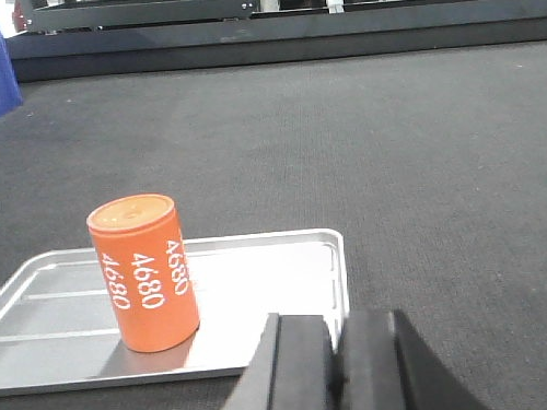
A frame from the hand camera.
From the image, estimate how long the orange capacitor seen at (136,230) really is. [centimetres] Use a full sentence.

Judging from the image, the orange capacitor seen at (136,230) is about 9.1 centimetres long.

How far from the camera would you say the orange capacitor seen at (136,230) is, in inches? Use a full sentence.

The orange capacitor seen at (136,230) sits 11.3 inches from the camera.

